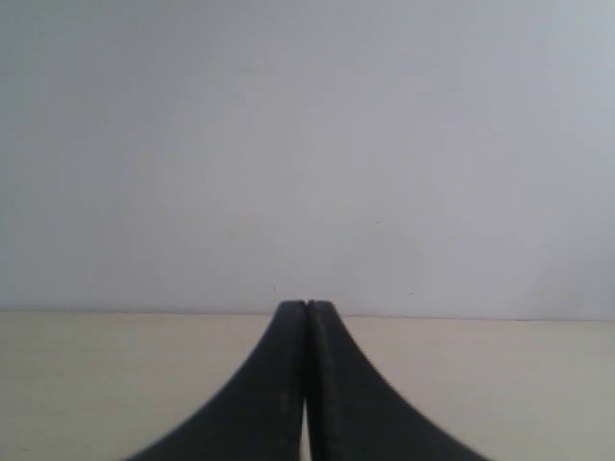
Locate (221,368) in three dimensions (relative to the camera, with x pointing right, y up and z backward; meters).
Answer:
(-0.102, -0.192, -0.573)

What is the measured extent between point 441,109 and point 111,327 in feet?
1.834

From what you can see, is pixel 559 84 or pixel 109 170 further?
pixel 559 84

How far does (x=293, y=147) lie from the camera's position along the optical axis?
0.671 metres

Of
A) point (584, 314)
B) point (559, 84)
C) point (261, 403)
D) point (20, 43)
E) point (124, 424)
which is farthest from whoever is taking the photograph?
point (584, 314)

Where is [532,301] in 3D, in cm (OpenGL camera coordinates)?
(42.6, -17.3, -89.6)

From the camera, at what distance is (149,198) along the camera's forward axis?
635 mm

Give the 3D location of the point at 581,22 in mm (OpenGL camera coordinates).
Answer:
(429, 290, -742)

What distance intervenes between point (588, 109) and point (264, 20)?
0.562 m

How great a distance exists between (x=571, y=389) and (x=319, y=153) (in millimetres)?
491

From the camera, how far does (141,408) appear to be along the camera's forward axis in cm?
47.8

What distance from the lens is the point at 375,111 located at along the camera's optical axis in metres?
0.690

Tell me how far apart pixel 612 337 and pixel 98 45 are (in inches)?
39.37

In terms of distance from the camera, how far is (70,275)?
636 mm

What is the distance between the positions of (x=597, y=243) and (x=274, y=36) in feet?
2.340

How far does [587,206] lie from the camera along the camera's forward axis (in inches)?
33.97

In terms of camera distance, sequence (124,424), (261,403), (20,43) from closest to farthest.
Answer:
(261,403), (124,424), (20,43)

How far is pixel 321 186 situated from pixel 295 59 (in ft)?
0.605

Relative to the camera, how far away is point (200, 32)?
0.591 m

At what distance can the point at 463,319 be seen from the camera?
865 mm

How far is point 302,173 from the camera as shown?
687 millimetres

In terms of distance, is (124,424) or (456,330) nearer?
(124,424)
